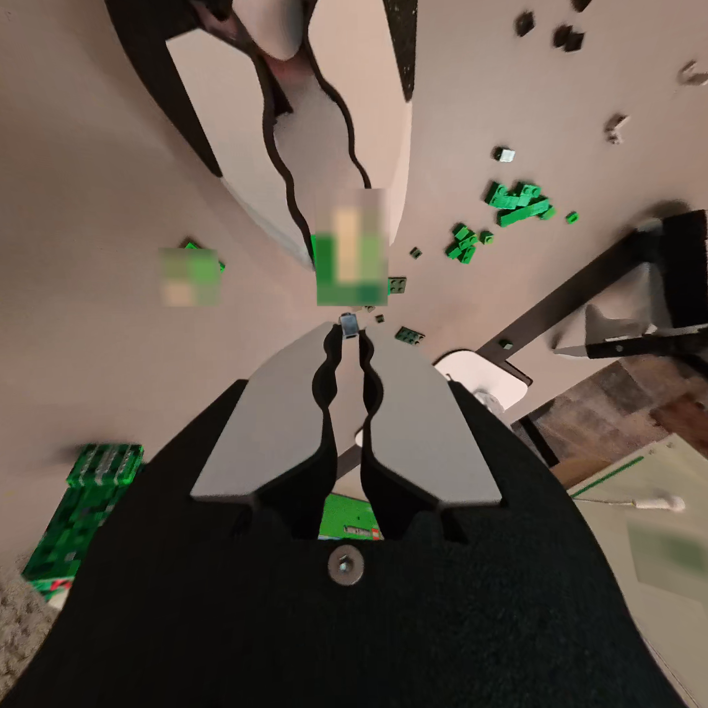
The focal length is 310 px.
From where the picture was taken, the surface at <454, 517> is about 0.061m away.
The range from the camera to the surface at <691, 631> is 0.197m.
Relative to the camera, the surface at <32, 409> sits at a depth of 0.344m.
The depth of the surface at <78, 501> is 0.362m.
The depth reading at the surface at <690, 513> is 0.208m.
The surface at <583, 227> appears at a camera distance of 0.288m.
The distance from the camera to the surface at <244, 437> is 0.076m.
